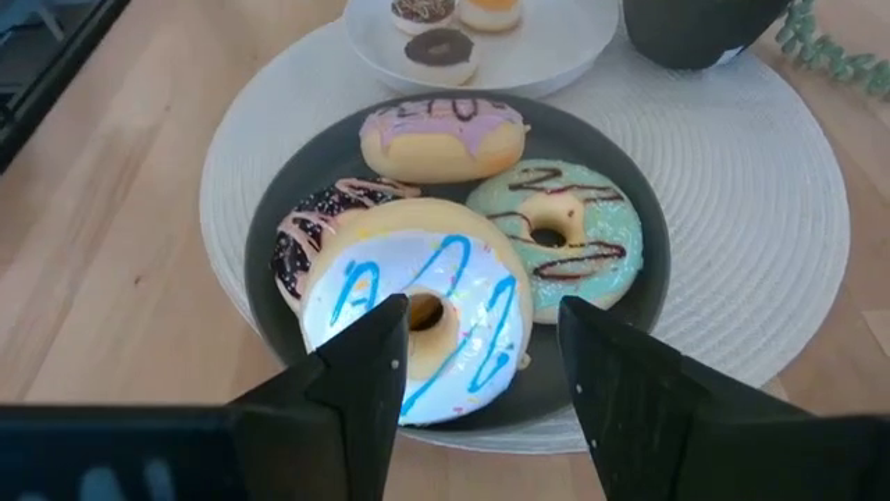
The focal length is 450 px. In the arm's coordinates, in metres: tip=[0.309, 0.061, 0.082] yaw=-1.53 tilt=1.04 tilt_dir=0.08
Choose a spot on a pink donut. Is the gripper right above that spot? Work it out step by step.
Pink donut: at (442, 139)
Where the gripper would land: (486, 405)
Error right in the picture ≈ -0.012 m
Error up in the picture ≈ 0.112 m
Picture right, in the arm's axes = (cos(yaw), sin(yaw)) = (cos(-1.53), sin(-1.53)) = (0.041, -0.999)
Picture up, in the arm's axes = (-sin(yaw), cos(yaw)) = (0.999, 0.041)
Move = error right × picture right + error up × picture up = -0.012 × (0.041, -0.999) + 0.112 × (0.999, 0.041) = (0.111, 0.017) m
Goal = tip + move = (0.309, 0.061) + (0.111, 0.017) = (0.420, 0.078) m
Distance to move = √(0.111² + 0.017²) = 0.112 m
Lined up (within 0.02 m)? 0.112 ≥ 0.02, so no
